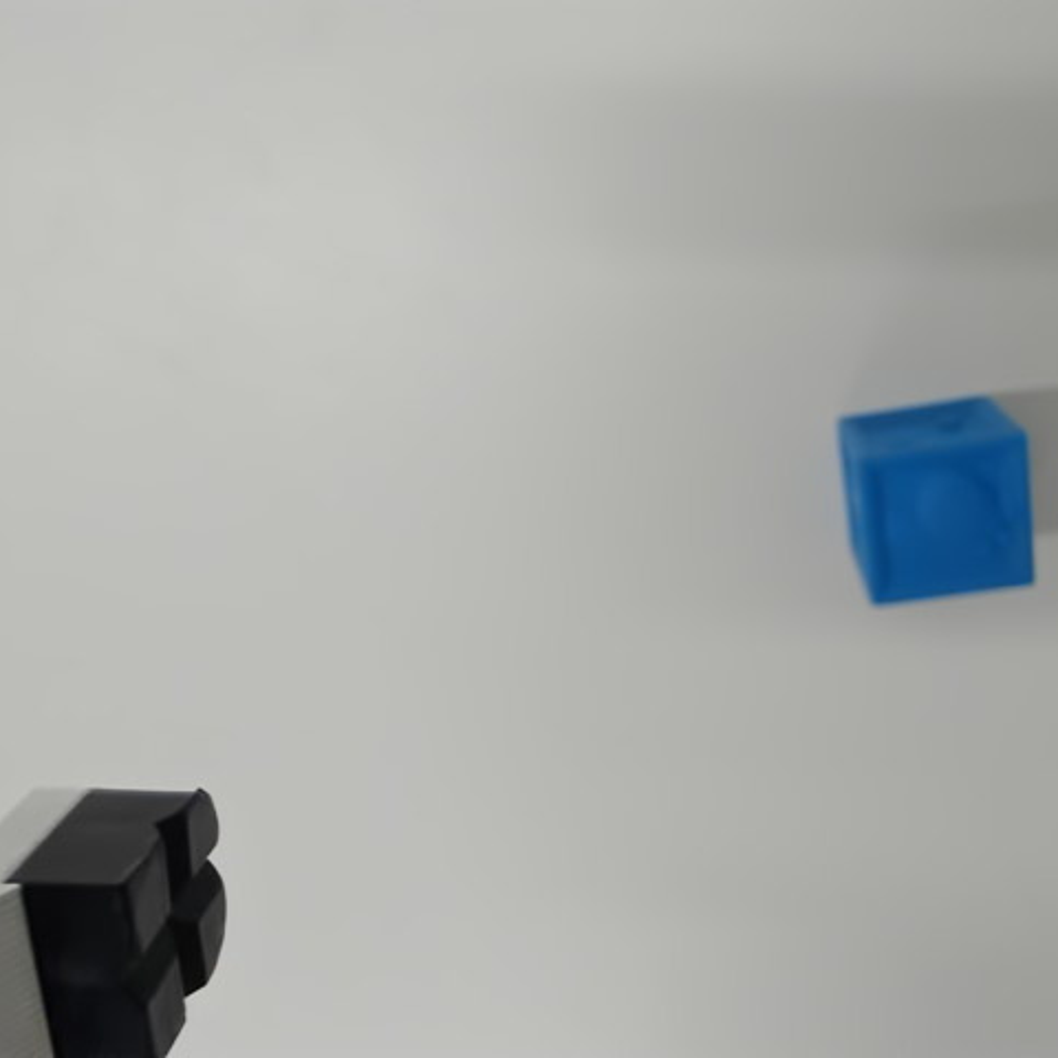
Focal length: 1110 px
Q1. If you faced the camera, which of your ears, left or right, would be farther from the blue cube located at (935, 472)?
A: right
B: left
A1. A

Q2. Splitting the photo down the middle, which half would be wrong to throw away if the blue cube located at (935, 472) is needed, left or right?
A: right
B: left
A2. A

